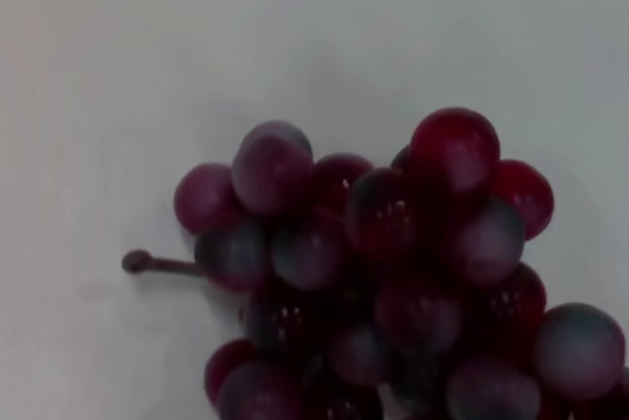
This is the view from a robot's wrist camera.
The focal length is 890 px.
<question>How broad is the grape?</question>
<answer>0.018 m wide.</answer>
